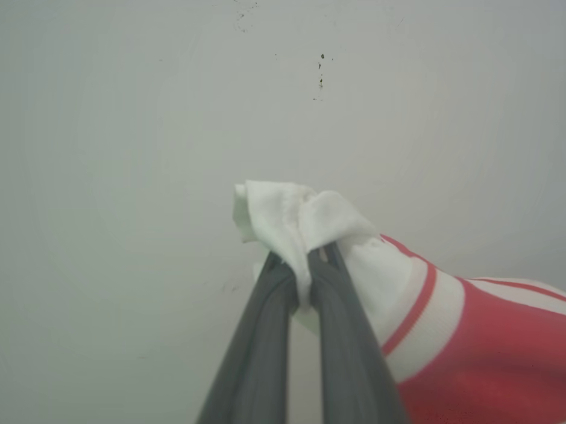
z offset the spot at <449, 31> from the spot at <56, 37> (centimeters):
5.6
d(the spot at <394, 90>, the spot at <76, 399>) (centimeters):
58.4
the spot at <417, 196>–the spot at <449, 31> distance (centimeters):
24.1
depth reading for the spot at <158, 235> (centimeters):
37.1
which farther the spot at <394, 90> or the spot at <76, 399>:
spot at <76, 399>
